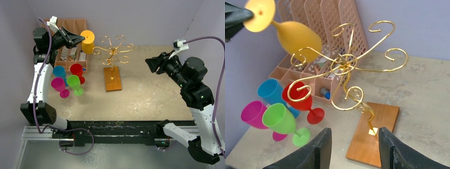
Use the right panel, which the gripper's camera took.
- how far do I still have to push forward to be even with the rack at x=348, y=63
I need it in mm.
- Around 234 mm
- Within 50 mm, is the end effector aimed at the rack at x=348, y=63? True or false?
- False
